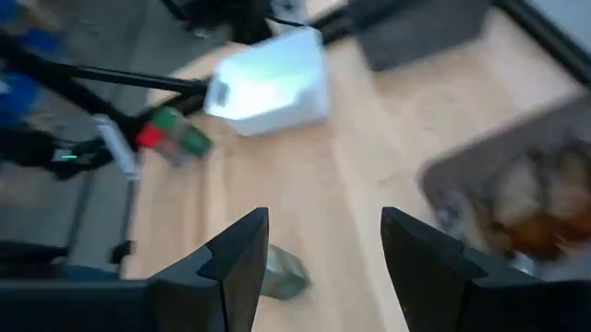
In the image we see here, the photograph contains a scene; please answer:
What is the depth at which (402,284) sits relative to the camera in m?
0.088

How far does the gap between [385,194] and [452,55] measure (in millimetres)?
237

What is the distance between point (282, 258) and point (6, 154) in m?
0.695

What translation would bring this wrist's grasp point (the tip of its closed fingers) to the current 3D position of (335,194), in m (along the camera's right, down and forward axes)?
(0.044, 0.020, 0.309)

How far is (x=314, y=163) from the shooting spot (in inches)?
18.01

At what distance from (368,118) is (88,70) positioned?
0.510 m

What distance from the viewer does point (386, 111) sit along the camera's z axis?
44.6 centimetres

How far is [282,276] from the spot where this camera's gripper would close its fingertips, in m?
0.227

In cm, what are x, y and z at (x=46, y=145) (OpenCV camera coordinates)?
(-59.5, -5.1, 70.3)

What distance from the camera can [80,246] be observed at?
2.021m

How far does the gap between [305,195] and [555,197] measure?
28.1 centimetres

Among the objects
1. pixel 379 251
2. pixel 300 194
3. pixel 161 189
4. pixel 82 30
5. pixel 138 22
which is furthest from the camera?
pixel 82 30

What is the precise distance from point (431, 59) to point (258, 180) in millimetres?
329

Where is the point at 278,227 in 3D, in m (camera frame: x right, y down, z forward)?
(-0.026, 0.088, 0.433)

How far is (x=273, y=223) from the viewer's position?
0.439m

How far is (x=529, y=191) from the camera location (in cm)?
22.5

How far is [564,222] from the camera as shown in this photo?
0.762ft

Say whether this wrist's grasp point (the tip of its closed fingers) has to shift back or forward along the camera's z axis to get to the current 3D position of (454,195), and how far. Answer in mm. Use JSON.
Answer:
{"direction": "forward", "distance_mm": 170}

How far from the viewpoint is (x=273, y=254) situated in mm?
316

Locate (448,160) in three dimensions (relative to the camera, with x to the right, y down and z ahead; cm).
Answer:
(14.7, -0.6, 28.9)

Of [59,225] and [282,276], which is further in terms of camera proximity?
[59,225]

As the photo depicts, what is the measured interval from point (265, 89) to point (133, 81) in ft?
0.830

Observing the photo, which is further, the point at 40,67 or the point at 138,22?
the point at 138,22

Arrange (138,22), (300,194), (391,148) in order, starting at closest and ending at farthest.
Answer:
(391,148)
(300,194)
(138,22)

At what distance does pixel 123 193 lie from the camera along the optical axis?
2092 millimetres

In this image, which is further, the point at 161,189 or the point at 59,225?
the point at 59,225

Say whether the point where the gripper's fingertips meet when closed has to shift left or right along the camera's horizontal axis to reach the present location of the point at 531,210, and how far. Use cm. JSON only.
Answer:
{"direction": "right", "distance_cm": 16.5}
